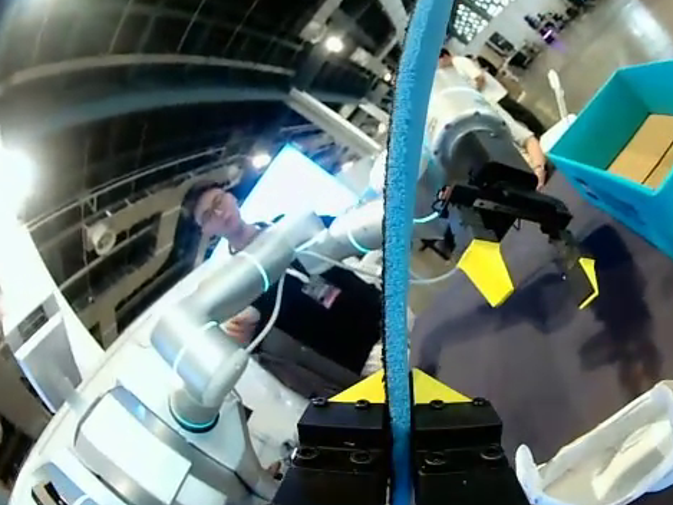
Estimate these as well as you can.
The estimated depth of the point at [253, 82] from the camera is 564.0 centimeters.
The point at [586, 220] is more remote from the camera than the point at [465, 175] by 19.0 centimeters.
The depth of the point at [561, 301] is 40.5 centimeters.
The distance from the camera to the point at [316, 141] exceeds that to the point at [469, 412] by 695.0 centimeters.
The 3D distance between the point at [586, 220] and the point at [276, 52] comes to 683.9 centimeters.
The depth of the point at [276, 52] is 544.8 centimeters.
